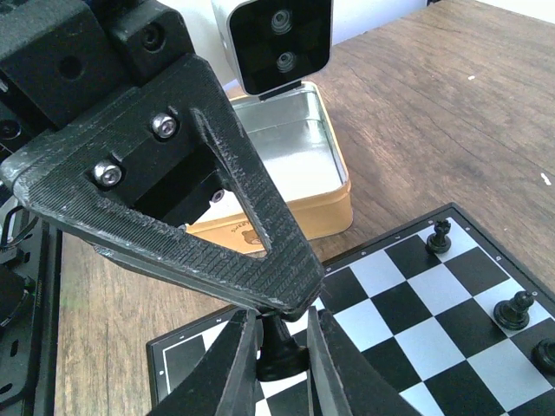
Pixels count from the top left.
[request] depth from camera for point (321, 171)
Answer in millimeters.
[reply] About 373 mm.
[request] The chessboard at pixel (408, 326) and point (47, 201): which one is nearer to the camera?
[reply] Point (47, 201) sits closer.
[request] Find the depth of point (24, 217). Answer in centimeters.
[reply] About 42.0 cm from the camera.
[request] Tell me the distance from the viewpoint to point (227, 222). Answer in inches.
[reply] 11.3 in or so.
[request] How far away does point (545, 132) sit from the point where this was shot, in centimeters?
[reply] It's about 34.1 cm away.
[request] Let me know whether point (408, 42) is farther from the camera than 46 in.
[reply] No
